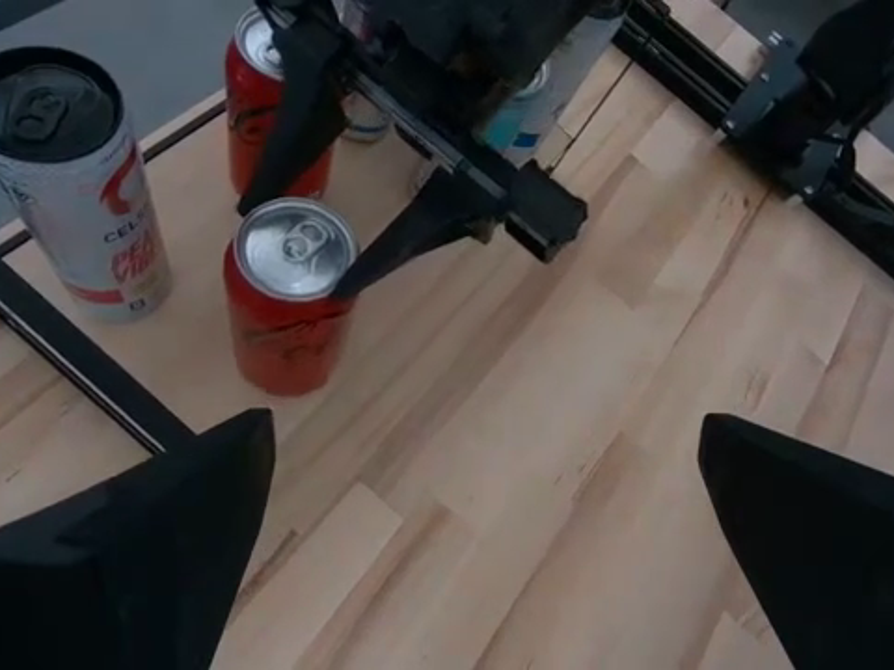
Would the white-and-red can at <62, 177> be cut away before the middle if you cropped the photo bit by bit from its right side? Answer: No
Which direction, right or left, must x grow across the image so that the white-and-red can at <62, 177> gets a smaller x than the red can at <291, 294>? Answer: Right
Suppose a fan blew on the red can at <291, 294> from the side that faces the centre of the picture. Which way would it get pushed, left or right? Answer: Left
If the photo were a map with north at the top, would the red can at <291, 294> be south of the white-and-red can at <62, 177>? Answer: Yes
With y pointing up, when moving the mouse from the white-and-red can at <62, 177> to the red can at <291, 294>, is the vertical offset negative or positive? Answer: Negative
